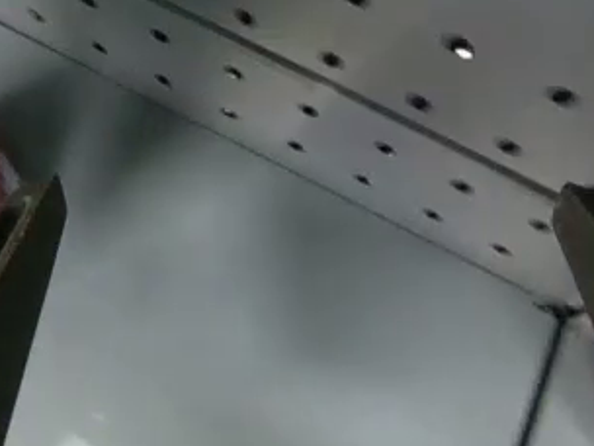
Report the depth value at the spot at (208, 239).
23.2 centimeters
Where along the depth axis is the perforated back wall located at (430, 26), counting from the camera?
14.8 centimeters
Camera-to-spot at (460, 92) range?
16.4 centimeters
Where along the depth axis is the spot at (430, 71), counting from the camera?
16.1 centimeters
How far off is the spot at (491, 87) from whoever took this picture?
15.7 centimeters
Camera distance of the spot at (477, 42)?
14.6 centimeters
